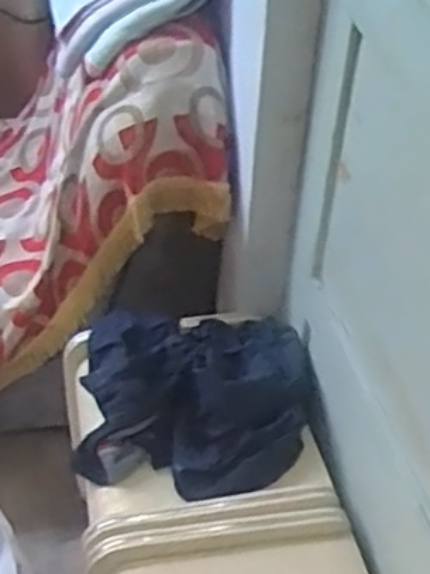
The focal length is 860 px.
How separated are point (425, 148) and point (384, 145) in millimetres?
102

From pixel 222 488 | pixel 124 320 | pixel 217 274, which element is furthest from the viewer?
pixel 217 274

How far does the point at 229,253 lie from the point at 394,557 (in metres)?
0.714

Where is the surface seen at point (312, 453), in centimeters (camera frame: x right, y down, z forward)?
(15.2, 26.1, 133.8)

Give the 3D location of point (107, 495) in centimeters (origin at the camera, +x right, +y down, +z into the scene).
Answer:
(-16.2, 31.6, 128.1)

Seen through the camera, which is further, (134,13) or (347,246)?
(134,13)

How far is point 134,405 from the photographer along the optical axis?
1.353m

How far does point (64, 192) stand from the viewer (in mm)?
1615

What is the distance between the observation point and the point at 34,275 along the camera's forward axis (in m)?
1.670

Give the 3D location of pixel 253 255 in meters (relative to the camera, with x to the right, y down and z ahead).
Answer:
(0.071, -0.058, 1.622)

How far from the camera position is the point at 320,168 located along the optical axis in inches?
53.94

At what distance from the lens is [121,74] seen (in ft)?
5.029

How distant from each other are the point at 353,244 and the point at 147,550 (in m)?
0.544

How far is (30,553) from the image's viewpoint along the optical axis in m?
1.721

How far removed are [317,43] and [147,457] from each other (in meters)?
0.689

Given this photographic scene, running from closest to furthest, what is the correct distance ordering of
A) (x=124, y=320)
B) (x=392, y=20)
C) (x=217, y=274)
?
1. (x=392, y=20)
2. (x=124, y=320)
3. (x=217, y=274)

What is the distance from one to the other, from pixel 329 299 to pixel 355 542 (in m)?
0.380

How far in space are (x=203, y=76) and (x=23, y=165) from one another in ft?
2.079

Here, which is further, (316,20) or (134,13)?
(134,13)

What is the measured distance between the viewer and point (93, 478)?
1304 mm

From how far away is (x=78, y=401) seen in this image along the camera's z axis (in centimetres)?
154.6

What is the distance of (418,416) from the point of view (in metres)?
1.149

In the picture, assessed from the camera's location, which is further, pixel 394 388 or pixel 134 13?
pixel 134 13
